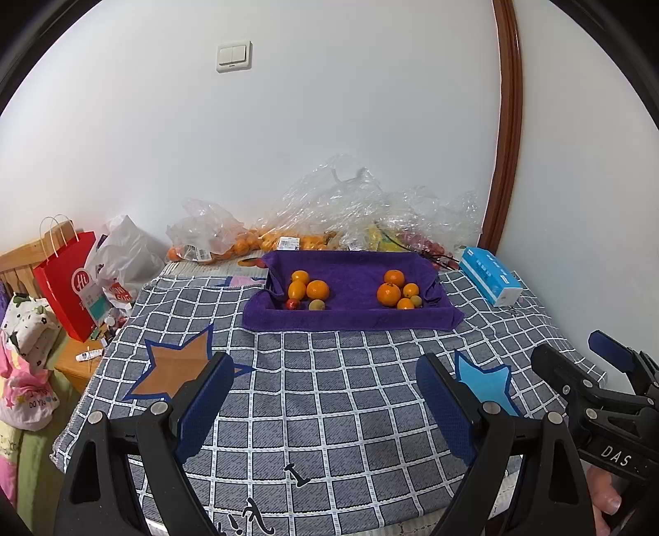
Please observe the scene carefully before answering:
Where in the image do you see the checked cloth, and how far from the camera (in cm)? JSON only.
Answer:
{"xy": [330, 412], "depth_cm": 27.5}

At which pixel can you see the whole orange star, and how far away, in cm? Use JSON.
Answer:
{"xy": [177, 367], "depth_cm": 31.2}

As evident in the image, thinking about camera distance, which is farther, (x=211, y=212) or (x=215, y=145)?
(x=215, y=145)

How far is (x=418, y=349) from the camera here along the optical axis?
1.215 feet

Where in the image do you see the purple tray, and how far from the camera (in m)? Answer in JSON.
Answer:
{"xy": [350, 318], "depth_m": 0.392}

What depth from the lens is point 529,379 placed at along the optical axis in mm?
295

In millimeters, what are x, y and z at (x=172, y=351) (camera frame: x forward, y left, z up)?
(335, 237, -100)

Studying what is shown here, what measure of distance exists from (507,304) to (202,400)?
595 mm

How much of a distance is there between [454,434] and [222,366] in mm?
95

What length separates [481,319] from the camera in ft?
1.37

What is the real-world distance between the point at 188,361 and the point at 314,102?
0.61 meters

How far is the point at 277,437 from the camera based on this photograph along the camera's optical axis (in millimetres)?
245

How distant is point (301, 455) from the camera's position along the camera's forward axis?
0.758 ft

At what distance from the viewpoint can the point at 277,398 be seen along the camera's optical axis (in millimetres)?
288

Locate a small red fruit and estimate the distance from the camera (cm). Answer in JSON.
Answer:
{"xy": [293, 304], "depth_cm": 42.0}

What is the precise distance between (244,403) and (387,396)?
180mm

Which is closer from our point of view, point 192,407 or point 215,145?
point 192,407

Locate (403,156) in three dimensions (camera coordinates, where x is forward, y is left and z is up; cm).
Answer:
(59.5, -20.9, 35.0)

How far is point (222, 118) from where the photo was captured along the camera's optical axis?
492 millimetres

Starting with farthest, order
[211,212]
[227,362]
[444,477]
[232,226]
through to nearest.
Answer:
[232,226] > [211,212] > [444,477] > [227,362]

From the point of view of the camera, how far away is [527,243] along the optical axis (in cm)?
56.9
